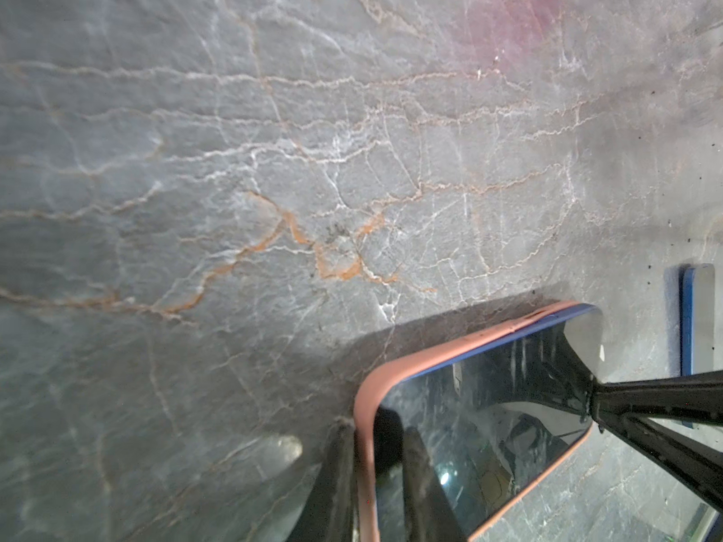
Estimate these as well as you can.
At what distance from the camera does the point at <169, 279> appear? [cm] 7.7
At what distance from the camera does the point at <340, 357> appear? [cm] 10.0
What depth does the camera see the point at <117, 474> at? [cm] 7.3
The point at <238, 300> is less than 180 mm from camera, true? yep
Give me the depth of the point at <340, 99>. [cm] 9.9
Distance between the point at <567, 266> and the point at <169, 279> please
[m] 0.191
